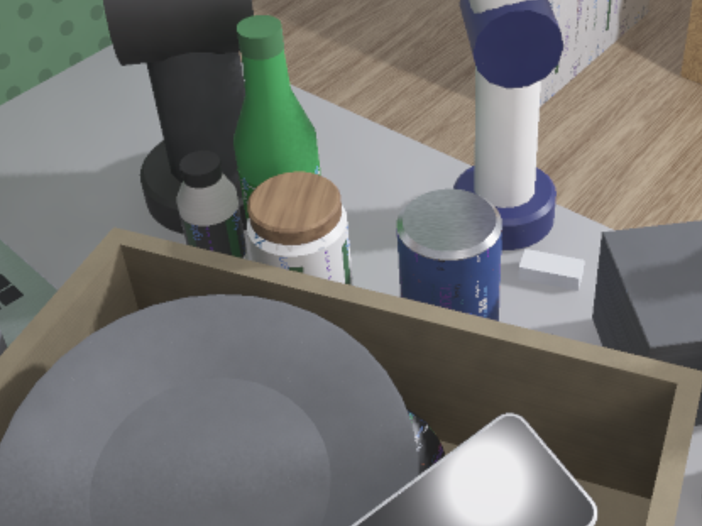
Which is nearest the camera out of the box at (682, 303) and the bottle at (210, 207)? box
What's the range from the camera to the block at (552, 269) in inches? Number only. 32.3
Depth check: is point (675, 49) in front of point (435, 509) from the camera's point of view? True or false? false
